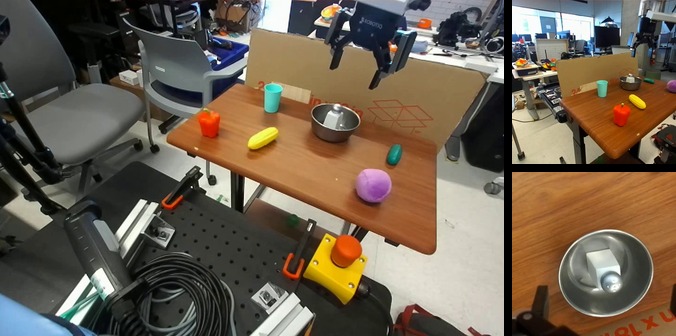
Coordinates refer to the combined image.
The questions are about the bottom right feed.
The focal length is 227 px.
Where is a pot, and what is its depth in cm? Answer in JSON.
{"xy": [636, 280], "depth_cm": 32.1}
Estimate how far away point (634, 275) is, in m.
0.327
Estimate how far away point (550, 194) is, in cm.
29.4
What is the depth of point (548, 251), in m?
0.323
